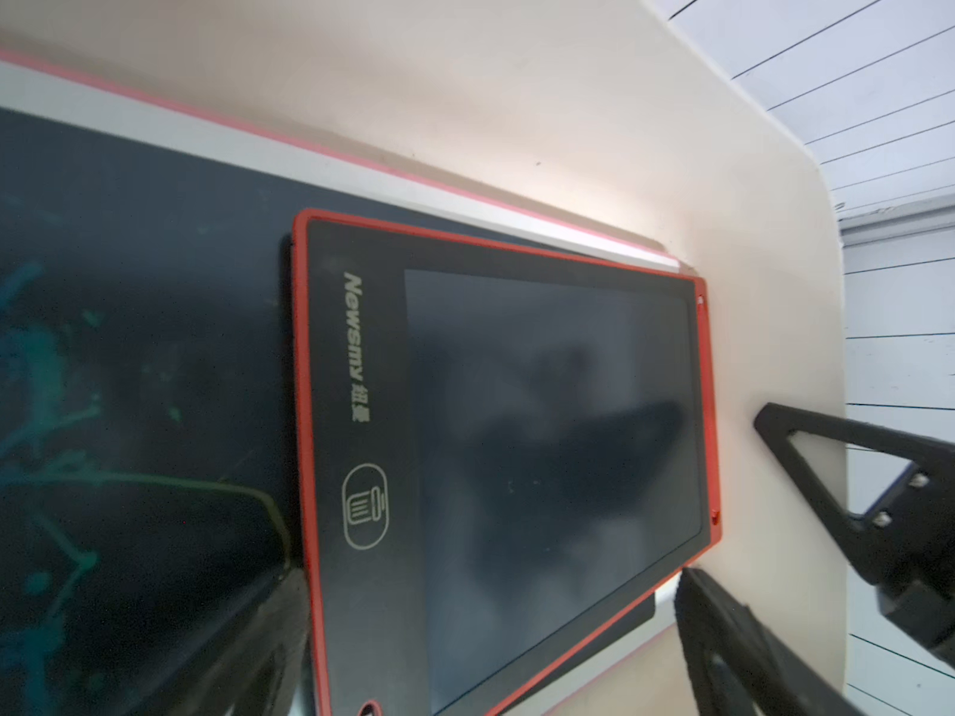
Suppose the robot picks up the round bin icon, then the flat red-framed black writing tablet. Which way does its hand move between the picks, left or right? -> right
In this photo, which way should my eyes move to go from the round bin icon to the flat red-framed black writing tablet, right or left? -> right
